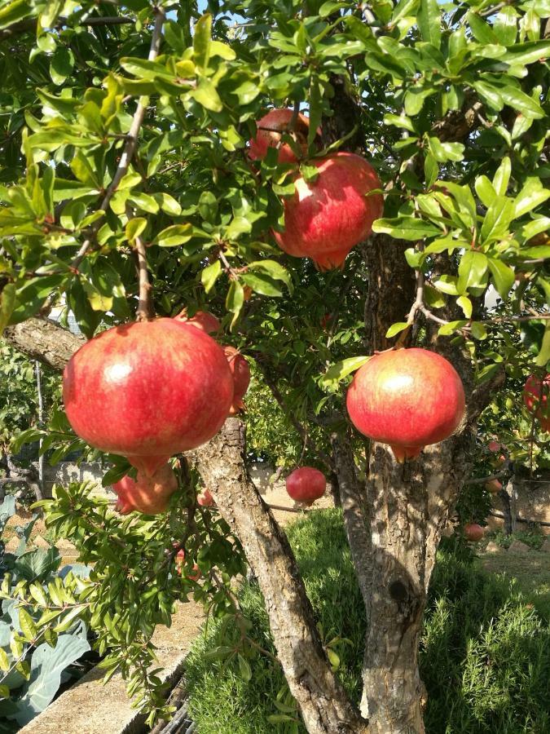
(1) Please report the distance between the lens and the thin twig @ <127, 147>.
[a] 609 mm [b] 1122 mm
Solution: a
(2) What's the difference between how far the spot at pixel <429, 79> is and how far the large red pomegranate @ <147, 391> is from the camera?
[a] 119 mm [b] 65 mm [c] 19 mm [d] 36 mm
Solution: a
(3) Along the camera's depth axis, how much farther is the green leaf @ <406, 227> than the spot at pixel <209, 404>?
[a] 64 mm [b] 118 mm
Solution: b
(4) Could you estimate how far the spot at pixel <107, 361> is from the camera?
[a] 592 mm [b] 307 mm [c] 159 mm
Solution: a
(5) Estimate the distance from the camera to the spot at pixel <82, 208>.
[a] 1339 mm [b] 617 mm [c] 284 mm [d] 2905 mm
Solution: b
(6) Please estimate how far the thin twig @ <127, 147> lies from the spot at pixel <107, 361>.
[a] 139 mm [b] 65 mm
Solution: a
